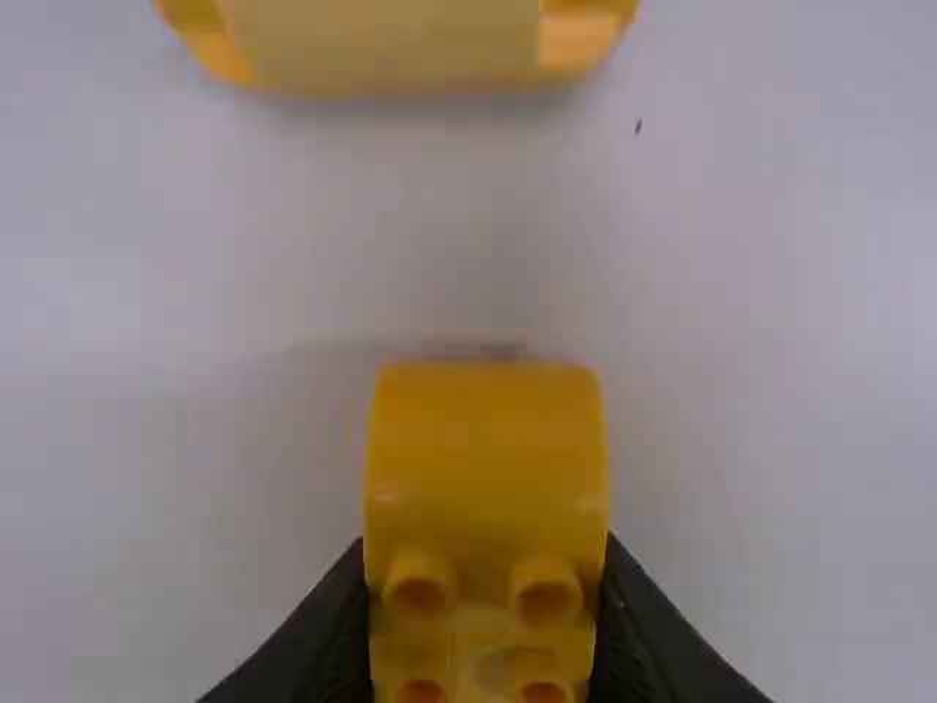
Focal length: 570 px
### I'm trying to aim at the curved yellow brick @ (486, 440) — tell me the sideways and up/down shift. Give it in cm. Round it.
right 0 cm, up 3 cm

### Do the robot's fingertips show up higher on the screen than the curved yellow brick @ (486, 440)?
no

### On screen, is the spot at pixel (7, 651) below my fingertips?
yes

